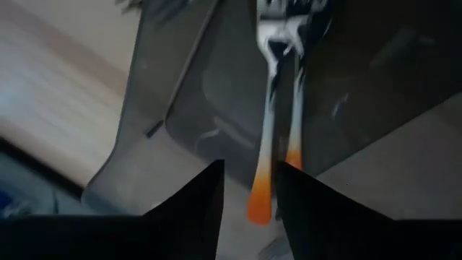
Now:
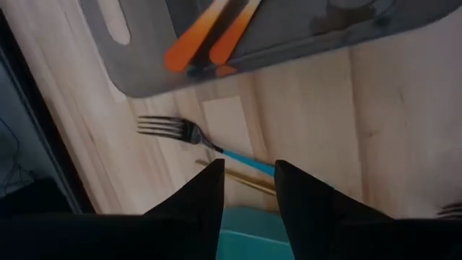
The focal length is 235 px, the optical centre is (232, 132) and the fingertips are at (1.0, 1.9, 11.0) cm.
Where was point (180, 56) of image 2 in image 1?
[262, 213]
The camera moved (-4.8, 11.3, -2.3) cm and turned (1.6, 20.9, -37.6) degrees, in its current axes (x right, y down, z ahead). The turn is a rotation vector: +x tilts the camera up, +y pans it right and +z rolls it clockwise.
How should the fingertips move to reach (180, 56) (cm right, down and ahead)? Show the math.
Same point in image 1: (262, 213)
Lens distortion: small
With the camera's turn undone = (262, 213) rotated by (-1.6, -20.9, 37.6) degrees = (118, 198)
Disparity in y = 198 - 56 = 142 px
Pixels from centre = 198 - 132 = 66 px
Depth = (focal length * move down - pixels from centre * move ahead) / disparity = (235 * 11.3 - 66 * (-2.3)) / 142 = (2655.5 - (-151.8)) / 142 = 2807.3 / 142 = 19.8 cm
Right of the camera = (x - centre x) * depth / focal length = (180 - 232) * 19.8 / 235 = -4.4 cm
Down from the camera = (y - centre y) * depth / focal length = (56 - 132) * 19.8 / 235 = -6.4 cm
Offset = (right, down, depth) - fingertips = (-4.4, -6.4, 19.8) - (1.0, 1.9, 11.0) = (-5.4, -8.3, 8.8) cm
Between the fingers? no
